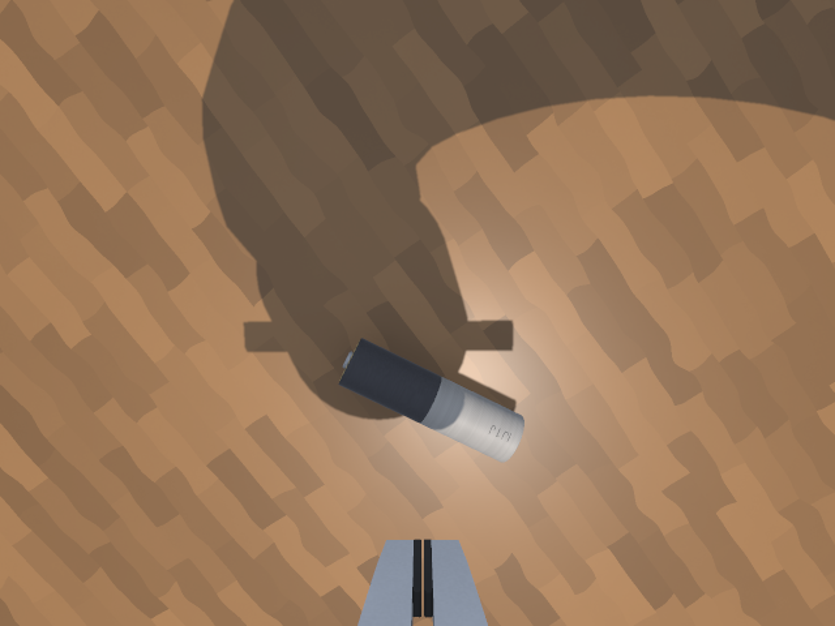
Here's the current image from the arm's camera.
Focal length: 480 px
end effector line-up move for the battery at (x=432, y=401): 0.3 centimetres to the right; 2.4 centimetres up.
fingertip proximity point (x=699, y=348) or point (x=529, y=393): Point (x=529, y=393).
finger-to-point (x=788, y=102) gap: 18.7 centimetres.
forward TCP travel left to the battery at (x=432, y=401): 4.6 centimetres.
